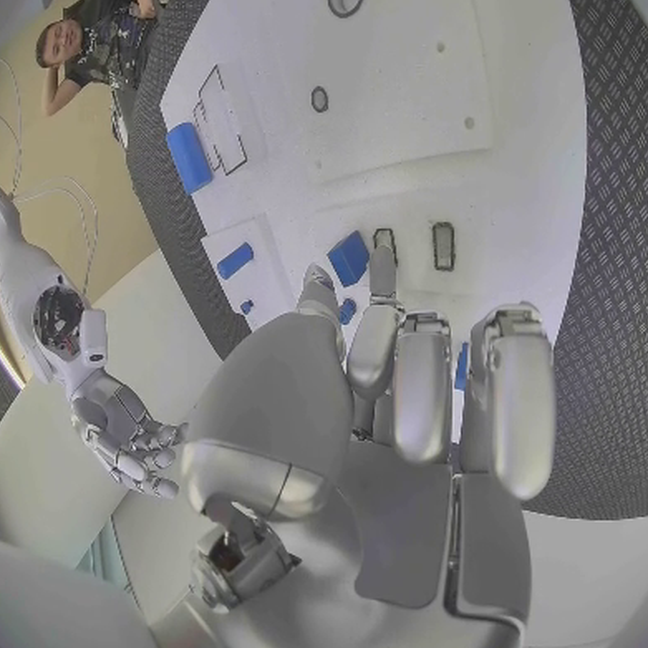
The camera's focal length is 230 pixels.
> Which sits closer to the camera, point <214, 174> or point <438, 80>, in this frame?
point <438, 80>
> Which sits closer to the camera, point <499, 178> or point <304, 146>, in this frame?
point <499, 178>
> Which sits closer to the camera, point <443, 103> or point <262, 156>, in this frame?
point <443, 103>
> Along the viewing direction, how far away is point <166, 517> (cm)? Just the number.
88.1
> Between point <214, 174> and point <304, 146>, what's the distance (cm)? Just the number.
14.1
